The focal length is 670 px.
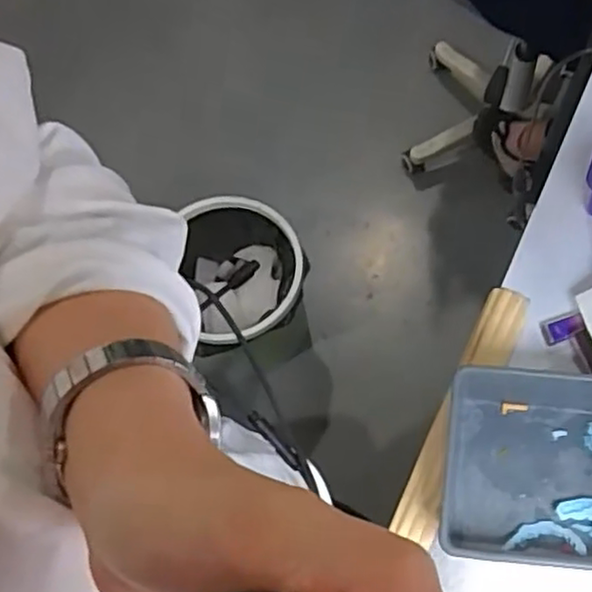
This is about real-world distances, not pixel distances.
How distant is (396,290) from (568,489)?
1.104 m

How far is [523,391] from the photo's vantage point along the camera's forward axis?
562 millimetres

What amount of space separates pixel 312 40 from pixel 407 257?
0.724 metres

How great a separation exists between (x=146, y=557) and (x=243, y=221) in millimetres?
1208

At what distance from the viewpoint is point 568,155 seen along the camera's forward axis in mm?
683

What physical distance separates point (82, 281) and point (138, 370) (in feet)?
0.231

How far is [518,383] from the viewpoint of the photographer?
548 millimetres

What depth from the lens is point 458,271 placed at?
154.0cm

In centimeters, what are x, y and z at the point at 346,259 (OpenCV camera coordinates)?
(13.3, -8.3, 168.1)

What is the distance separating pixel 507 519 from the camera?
1.754ft

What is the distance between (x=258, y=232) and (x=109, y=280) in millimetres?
1073

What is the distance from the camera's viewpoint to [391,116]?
202.8 cm

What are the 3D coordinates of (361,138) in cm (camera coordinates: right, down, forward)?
(21.2, -46.3, 210.9)

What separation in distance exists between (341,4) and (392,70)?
0.194 m

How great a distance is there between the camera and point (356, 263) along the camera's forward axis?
163.4 cm

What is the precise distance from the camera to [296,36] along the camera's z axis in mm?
1969

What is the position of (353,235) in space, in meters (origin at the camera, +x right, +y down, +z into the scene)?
(0.151, -0.144, 1.694)

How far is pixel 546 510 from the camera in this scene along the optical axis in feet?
1.742
